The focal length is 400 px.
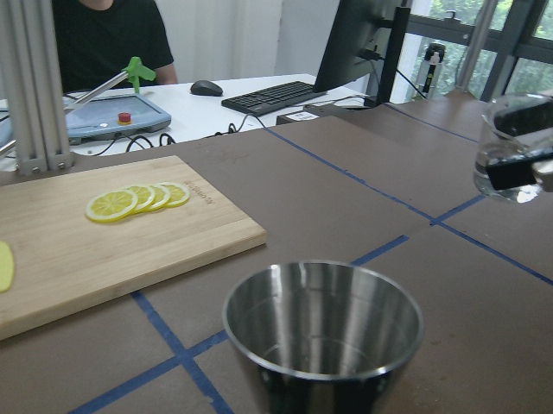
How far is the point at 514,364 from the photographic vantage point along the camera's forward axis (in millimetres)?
359

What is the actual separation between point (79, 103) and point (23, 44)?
1.659 feet

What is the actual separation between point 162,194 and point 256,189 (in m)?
0.147

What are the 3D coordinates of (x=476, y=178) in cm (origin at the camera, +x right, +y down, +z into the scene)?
(13.0, -2.0, 26.3)

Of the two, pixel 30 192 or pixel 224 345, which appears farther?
pixel 30 192

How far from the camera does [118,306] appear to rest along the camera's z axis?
0.368 metres

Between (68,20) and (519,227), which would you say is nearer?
(519,227)

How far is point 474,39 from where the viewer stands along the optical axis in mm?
1165

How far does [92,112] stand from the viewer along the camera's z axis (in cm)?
98.5

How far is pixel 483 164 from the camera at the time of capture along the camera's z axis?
24.9 cm

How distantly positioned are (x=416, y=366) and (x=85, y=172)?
46.4cm

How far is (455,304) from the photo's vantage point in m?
0.421

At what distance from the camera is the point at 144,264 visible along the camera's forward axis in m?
0.396

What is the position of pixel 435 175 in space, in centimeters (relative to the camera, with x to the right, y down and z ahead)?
(28.0, -5.9, 70.7)

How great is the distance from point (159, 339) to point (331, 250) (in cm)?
22.4

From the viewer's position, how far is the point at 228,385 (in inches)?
12.25

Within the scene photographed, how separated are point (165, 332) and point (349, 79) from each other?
94.0 cm

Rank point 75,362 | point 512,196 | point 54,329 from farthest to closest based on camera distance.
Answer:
point 54,329
point 75,362
point 512,196

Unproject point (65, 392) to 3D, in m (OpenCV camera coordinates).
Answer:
(-0.155, 0.134, 0.292)

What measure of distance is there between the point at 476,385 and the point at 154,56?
1463mm

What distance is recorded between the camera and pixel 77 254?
397 millimetres

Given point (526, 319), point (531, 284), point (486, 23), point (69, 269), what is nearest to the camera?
point (69, 269)

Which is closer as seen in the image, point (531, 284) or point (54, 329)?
point (54, 329)
